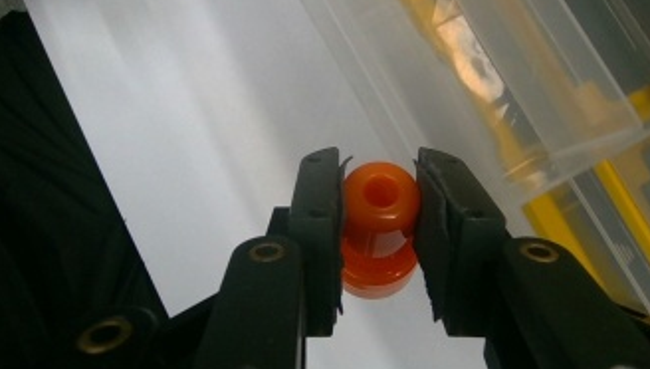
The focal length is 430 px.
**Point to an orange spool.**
<379, 227>

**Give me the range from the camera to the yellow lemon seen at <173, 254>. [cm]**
not in this picture

